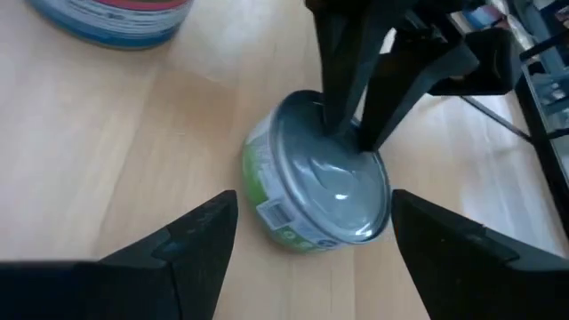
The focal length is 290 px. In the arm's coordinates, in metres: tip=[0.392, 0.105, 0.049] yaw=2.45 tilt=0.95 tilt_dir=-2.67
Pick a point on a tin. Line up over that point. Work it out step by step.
Tin: pixel (331, 173)
Where the gripper would land: (250, 238)
Offset right in the picture ~ 0.027 m
Offset up in the picture ~ 0.029 m
Picture right, in the arm's axes = (cos(yaw), sin(yaw)) = (cos(2.45), sin(2.45)) = (-0.770, 0.638)
Picture up, in the arm's axes = (-sin(yaw), cos(yaw)) = (-0.638, -0.770)
Move = offset right * picture right + offset up * picture up = 0.027 * (-0.770, 0.638) + 0.029 * (-0.638, -0.770) = (-0.039, -0.005) m
Target = tip + move = (0.392, 0.105) + (-0.039, -0.005) = (0.353, 0.100) m
Distance to move = sqrt((-0.039)**2 + (-0.005)**2) = 0.039 m
Lined up already (within 0.02 m)? 0.039 >= 0.02, so no
